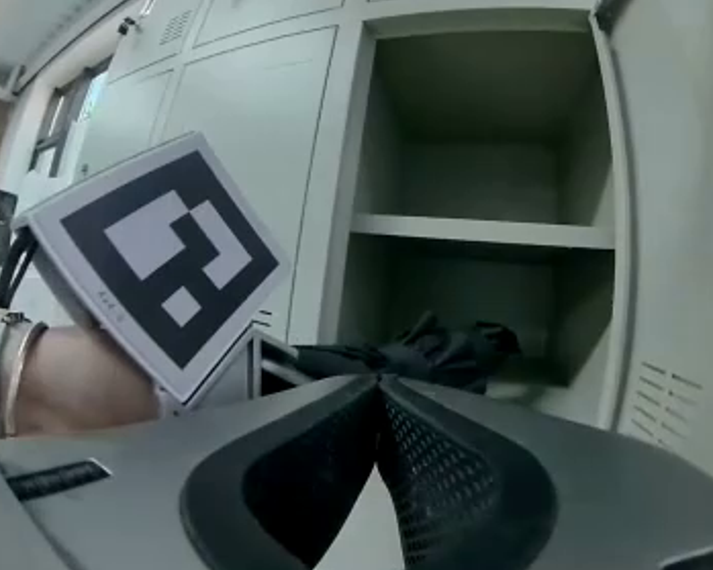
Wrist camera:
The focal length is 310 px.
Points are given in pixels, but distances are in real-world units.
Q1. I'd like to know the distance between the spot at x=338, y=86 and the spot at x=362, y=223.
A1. ~14.2 centimeters

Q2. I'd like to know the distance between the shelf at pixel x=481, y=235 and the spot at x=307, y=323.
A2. ~17.8 centimeters

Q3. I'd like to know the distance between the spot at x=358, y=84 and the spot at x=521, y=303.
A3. ~51.1 centimeters

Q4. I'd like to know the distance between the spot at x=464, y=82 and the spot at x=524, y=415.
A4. ~42.0 centimeters

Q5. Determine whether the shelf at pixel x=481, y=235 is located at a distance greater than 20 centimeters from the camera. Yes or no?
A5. yes

